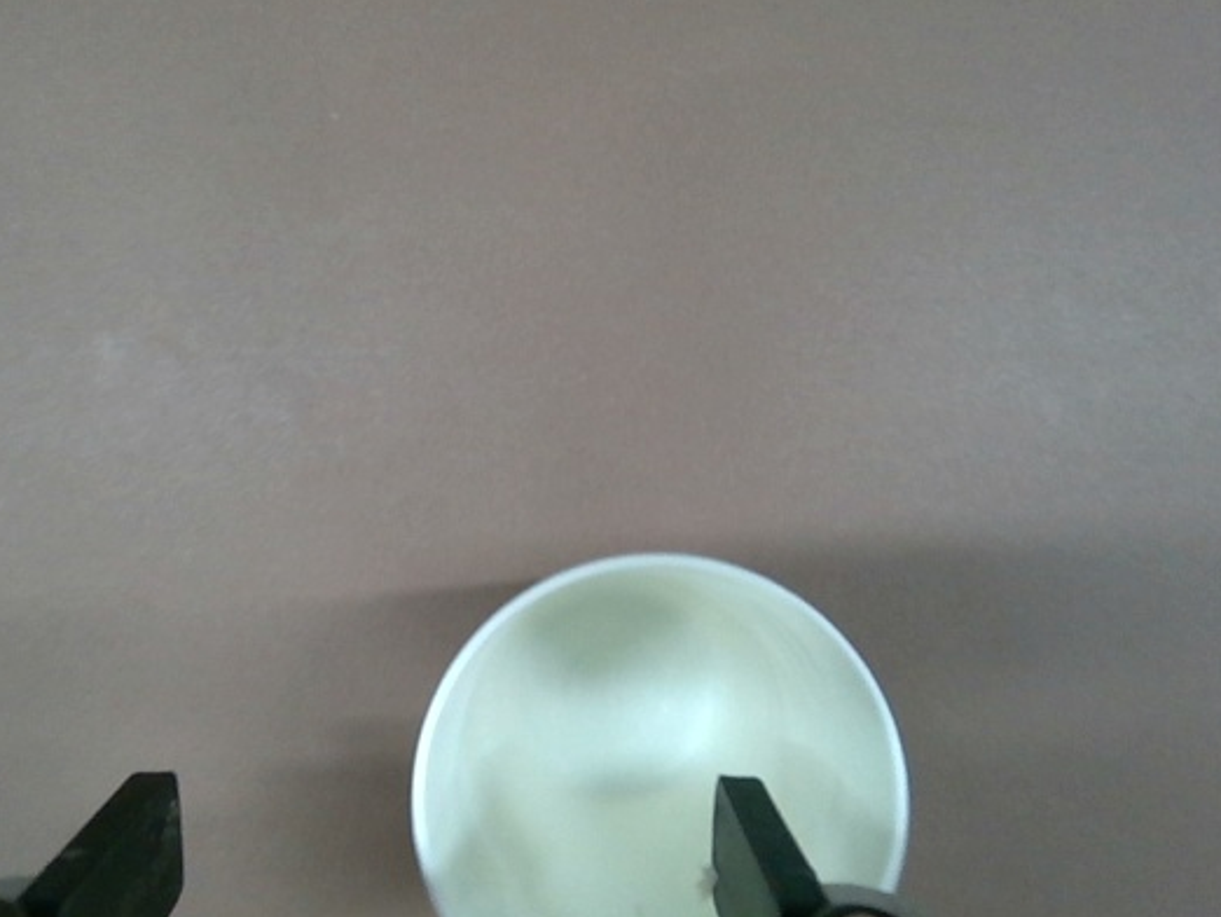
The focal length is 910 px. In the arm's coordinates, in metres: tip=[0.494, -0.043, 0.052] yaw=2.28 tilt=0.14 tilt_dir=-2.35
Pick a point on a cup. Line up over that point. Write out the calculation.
Cup: at (660, 777)
Spot straight below the gripper: (446, 825)
Gap right in the image ≈ 0.045 m
Gap up in the image ≈ -0.003 m
Image right, in the arm's axes = (cos(yaw), sin(yaw)) = (cos(2.28), sin(2.28)) = (-0.651, 0.759)
Image up, in the arm's axes = (-sin(yaw), cos(yaw)) = (-0.759, -0.651)
Move = gap right · image right + gap up · image up = 0.045 · (-0.651, 0.759) + (-0.003) · (-0.759, -0.651) = (-0.027, 0.036) m
New position = tip + move = (0.494, -0.043) + (-0.027, 0.036) = (0.467, -0.007) m
Distance to move = √((-0.027)² + 0.036²) = 0.045 m
Lined up before the move (within 0.02 m)? 0.045 ≥ 0.02, so no
